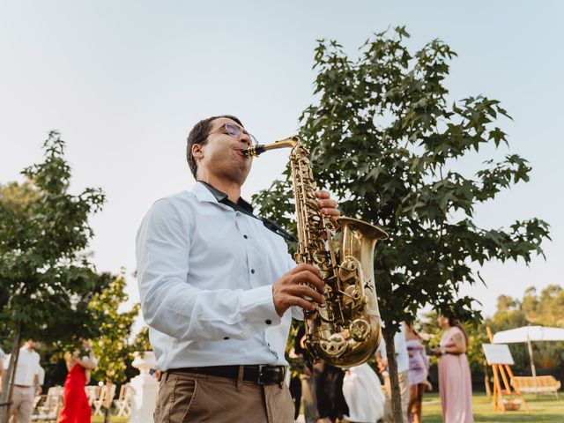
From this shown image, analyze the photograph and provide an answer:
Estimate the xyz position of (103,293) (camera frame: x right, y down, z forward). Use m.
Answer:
(-6.91, 3.19, 20.09)

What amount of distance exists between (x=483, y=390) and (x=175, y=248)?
113 ft

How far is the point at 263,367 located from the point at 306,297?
493 millimetres

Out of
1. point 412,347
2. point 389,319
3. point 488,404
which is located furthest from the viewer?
point 488,404

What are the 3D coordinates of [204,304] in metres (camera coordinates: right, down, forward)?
(-0.31, 0.37, 2.06)

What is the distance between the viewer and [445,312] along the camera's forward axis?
6594 millimetres

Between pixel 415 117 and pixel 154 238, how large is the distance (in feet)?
15.0

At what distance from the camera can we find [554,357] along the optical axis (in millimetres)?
37188

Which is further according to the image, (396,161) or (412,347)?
(412,347)

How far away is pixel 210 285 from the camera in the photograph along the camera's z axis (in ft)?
8.02

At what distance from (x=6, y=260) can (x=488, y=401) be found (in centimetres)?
1947

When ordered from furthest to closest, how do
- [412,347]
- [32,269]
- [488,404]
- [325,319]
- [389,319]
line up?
[488,404] > [412,347] > [32,269] > [389,319] > [325,319]

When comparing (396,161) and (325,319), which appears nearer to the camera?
(325,319)

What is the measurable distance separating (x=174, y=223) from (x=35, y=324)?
781 centimetres

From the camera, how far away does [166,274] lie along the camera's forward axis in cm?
224

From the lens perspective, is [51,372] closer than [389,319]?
No

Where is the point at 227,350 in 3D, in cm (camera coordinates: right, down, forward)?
(-25, 63, 235)

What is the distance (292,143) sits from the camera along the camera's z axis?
349 cm

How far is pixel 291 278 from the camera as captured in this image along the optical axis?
2.03 m

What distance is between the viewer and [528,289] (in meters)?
69.6

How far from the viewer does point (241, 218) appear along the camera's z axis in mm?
2842

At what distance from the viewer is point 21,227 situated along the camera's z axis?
9.39 meters

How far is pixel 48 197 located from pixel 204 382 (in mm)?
8642
